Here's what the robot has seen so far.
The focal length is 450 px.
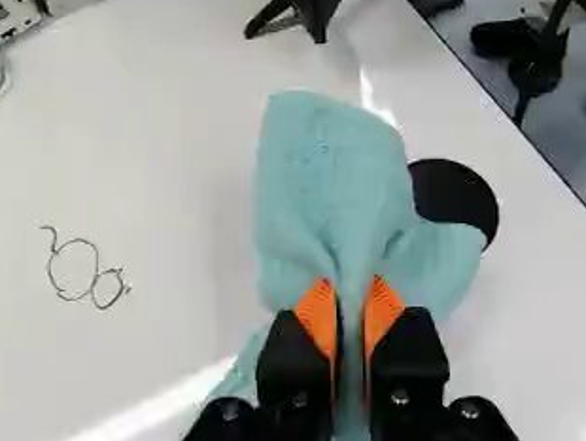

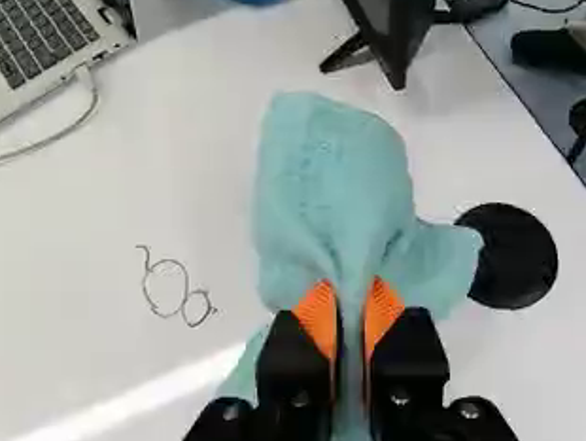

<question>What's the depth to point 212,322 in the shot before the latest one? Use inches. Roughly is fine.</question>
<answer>13 inches</answer>
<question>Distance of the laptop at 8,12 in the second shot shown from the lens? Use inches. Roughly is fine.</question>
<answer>21 inches</answer>
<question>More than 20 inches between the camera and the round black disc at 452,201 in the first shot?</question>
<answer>No</answer>
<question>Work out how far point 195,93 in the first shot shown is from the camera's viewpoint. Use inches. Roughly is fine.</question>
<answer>16 inches</answer>
